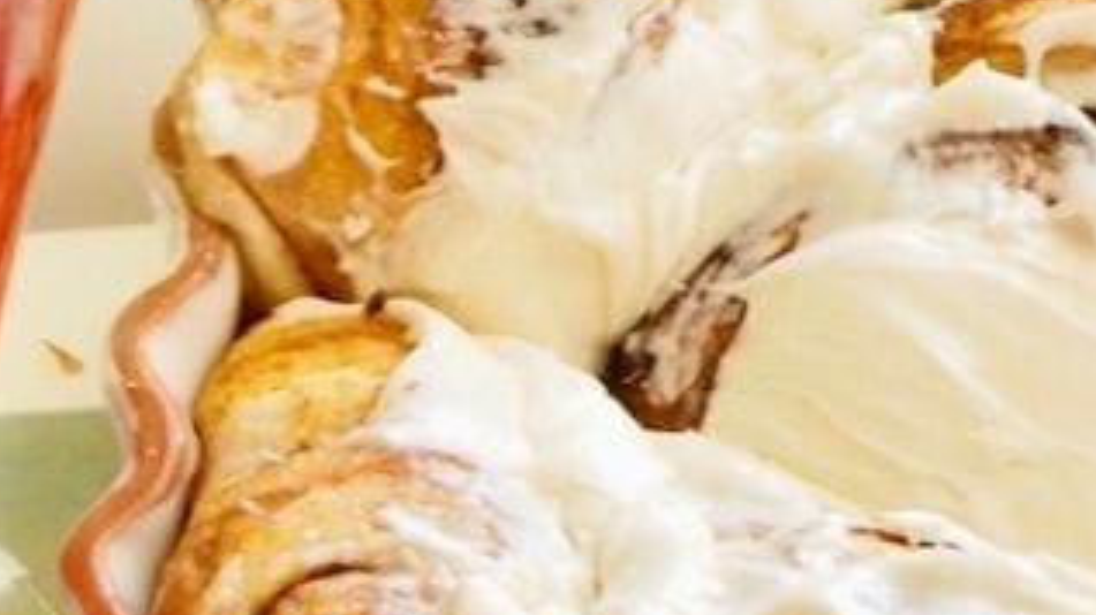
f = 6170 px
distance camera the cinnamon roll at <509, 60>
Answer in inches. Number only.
23.4
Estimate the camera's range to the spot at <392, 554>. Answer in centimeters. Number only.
55.5
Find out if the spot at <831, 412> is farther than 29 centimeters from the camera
Yes
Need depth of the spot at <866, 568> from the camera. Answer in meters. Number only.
0.561
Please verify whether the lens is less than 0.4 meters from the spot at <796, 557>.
No
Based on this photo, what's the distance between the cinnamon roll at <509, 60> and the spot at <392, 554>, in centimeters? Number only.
6.4
